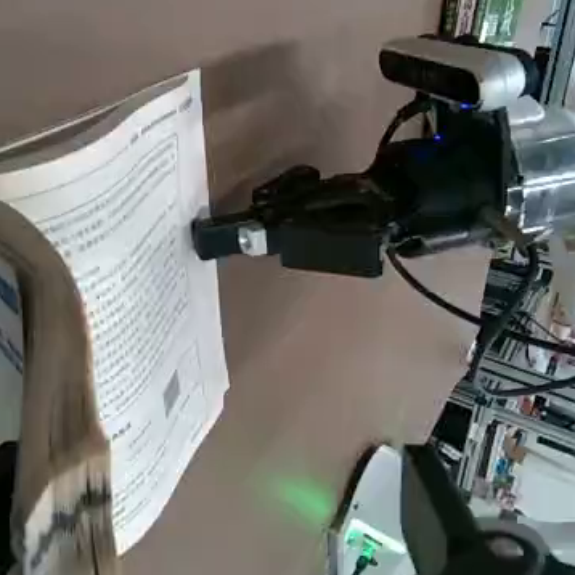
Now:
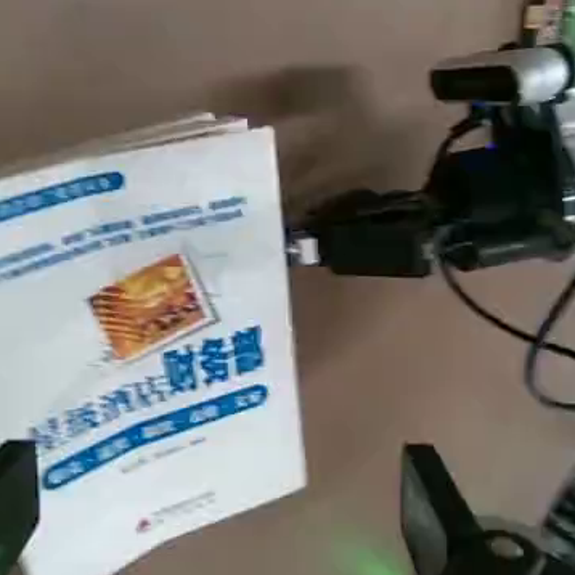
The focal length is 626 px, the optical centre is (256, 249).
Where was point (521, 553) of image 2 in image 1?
on the gripper
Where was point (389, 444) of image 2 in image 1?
[325, 383]
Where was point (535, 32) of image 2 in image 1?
out of view
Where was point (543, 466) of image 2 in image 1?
[431, 387]
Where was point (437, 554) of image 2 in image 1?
on the gripper
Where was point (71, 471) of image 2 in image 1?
hidden
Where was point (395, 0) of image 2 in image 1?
out of view
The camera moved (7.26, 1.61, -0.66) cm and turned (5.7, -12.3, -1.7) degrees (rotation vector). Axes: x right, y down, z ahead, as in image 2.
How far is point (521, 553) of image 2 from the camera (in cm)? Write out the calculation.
Same point in image 1: it moves with the camera, so can't triangulate
Estimated depth: about 9.4 cm
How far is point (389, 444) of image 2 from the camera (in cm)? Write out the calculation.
Same point in image 1: (325, 383)
Lens distortion: small
With the camera's turn undone = (325, 383) rotated by (-5.7, 12.3, 1.7) degrees = (465, 463)
Parallax in x = 465 - 389 = 76 px
Pixels from centre = 465 - 256 = 209 px
Depth = (focal length * move right - pixels from centre * move ahead) / parallax = (626 * 7.26 - 209 * (-0.66)) / 76 = (4544.76 - (-137.94)) / 76 = 4682.7 / 76 = 61.6 cm
